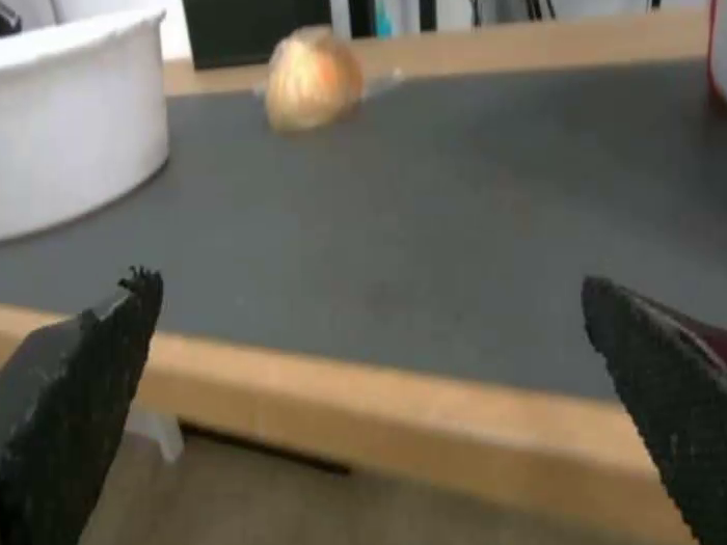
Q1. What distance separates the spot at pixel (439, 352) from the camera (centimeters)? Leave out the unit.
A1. 22.4

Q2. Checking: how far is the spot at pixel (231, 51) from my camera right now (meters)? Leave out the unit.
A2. 0.778

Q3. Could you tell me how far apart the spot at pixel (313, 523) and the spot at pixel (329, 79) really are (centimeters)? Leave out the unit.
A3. 88.6

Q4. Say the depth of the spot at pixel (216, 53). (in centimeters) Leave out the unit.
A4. 78.5

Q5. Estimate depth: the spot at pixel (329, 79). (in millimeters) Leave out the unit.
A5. 451

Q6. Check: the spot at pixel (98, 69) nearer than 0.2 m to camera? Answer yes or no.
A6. No.

